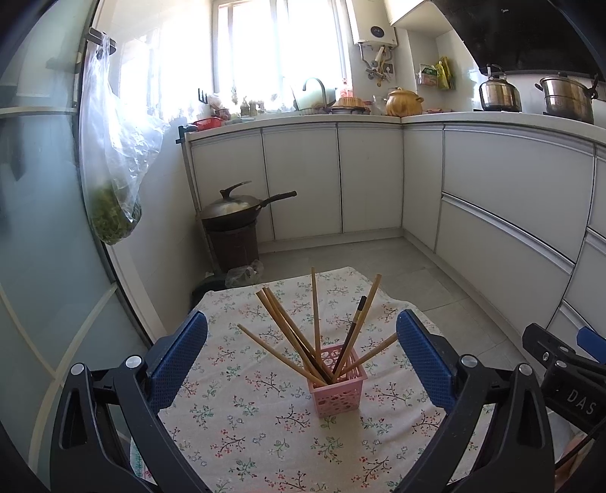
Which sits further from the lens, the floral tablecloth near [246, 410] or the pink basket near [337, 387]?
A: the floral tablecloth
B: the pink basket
A
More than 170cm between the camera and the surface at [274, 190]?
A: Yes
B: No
B
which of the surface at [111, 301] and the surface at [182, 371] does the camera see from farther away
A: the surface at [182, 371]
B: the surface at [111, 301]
B
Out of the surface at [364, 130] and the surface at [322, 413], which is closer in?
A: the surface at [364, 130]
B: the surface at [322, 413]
B
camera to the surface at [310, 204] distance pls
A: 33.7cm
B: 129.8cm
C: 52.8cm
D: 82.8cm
B
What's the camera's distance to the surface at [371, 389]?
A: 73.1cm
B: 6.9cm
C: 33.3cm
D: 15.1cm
C
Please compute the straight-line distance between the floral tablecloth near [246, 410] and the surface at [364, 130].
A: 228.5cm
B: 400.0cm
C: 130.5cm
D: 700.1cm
C
